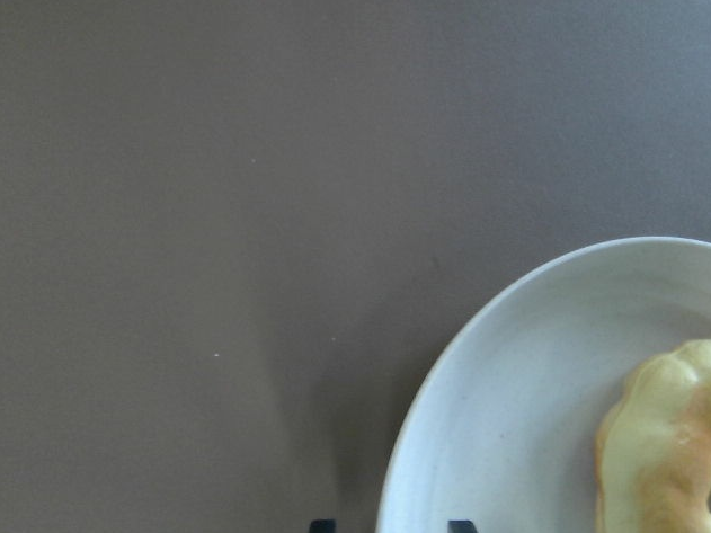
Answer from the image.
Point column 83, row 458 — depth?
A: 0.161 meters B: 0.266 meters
A
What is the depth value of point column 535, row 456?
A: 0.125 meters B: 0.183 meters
B
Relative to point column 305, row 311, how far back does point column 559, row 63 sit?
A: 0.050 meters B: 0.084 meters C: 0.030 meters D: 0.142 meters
C
